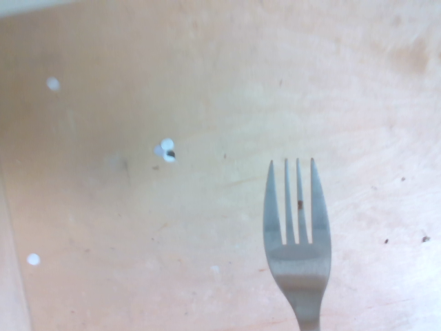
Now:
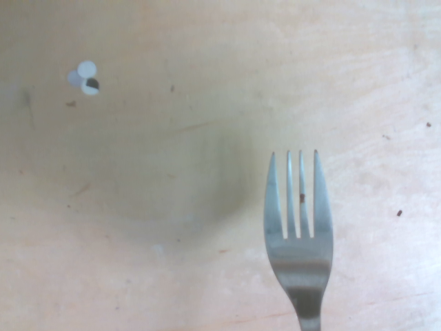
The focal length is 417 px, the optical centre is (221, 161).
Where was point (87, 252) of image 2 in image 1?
[165, 272]
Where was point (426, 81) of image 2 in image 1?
[400, 149]
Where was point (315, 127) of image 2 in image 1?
[325, 181]
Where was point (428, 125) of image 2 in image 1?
[402, 179]
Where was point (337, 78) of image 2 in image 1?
[338, 148]
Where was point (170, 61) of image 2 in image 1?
[223, 137]
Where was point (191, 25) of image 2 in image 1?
[237, 114]
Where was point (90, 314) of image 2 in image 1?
[167, 318]
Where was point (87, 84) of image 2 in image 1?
[167, 154]
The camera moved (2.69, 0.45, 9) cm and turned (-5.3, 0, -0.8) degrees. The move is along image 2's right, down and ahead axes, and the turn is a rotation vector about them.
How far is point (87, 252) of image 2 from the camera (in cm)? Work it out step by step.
Same point in image 1: (165, 272)
Lens distortion: small
Without the rotation = (165, 272) rotated by (5.3, 0, 0.8) degrees = (165, 231)
Disparity in x = 165 - 87 = 78 px
Pixels from centre = 165 - 221 = -56 px
Depth = (focal length * move right - pixels from centre * move ahead) / disparity = (417 * 2.69 - (-56) * 9) / 78 = (1121.73 - (-504)) / 78 = 1625.73 / 78 = 20.8 cm
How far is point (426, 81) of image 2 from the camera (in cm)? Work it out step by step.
Same point in image 1: (400, 149)
Lens distortion: small
Without the rotation = (400, 149) rotated by (5.3, 0, 0.8) degrees = (402, 113)
Disparity in y = 113 - 81 = 32 px
Pixels from centre = 113 - 161 = -48 px
Depth = (focal length * move down - pixels from centre * move ahead) / disparity = (417 * 0.45 - (-48) * 9) / 32 = (187.65 - (-432)) / 32 = 619.65 / 32 = 19.4 cm
